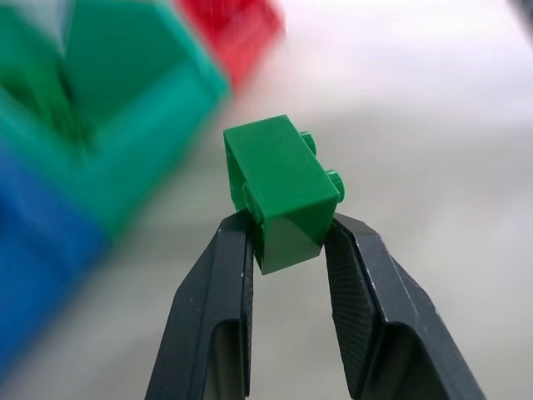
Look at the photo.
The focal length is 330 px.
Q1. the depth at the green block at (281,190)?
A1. The camera is 8.1 centimeters from the green block at (281,190).

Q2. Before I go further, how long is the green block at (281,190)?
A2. Roughly 4.4 centimeters.

